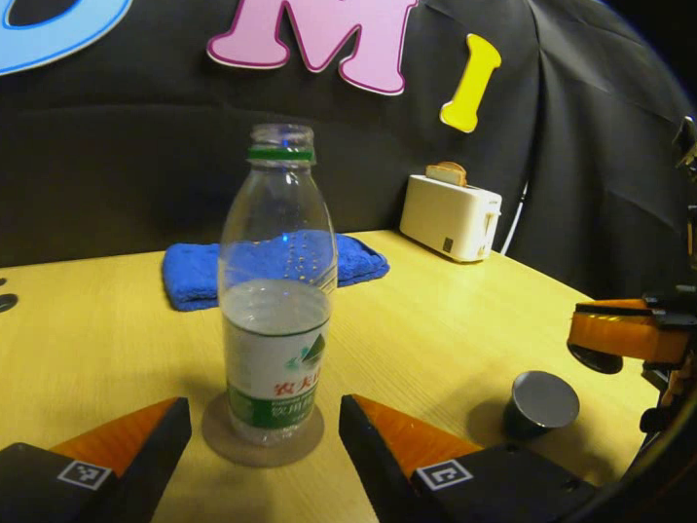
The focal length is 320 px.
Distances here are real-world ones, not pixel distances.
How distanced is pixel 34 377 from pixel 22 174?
315 millimetres

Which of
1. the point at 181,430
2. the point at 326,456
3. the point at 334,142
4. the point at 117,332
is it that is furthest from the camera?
the point at 334,142

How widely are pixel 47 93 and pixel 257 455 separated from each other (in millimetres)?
512

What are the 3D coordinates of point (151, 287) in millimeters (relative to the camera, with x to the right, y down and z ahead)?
(-260, 41, 353)

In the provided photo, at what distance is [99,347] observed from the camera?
0.233 metres

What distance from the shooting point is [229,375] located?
0.547 ft

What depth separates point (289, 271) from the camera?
137 mm

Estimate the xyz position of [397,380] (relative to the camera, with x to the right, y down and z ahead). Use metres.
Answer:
(0.058, 0.139, 0.306)

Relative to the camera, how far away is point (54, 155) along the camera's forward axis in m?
0.250

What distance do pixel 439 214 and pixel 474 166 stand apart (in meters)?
0.222

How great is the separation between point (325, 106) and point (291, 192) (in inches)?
16.24

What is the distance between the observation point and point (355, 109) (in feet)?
1.623

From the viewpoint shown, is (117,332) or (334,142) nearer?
(117,332)

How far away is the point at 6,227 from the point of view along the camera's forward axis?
242mm

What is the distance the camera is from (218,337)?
0.999 ft

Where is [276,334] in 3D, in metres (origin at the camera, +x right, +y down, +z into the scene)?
(-0.033, 0.040, 0.141)

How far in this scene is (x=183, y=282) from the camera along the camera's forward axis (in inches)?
13.32

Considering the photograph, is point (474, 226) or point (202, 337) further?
point (474, 226)

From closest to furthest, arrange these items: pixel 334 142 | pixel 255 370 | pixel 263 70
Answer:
pixel 255 370 < pixel 263 70 < pixel 334 142

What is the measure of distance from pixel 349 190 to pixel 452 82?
0.372 metres

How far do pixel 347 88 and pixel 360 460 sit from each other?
55.0 centimetres

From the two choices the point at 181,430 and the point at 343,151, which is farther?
the point at 343,151

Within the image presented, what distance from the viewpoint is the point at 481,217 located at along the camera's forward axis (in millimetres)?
599
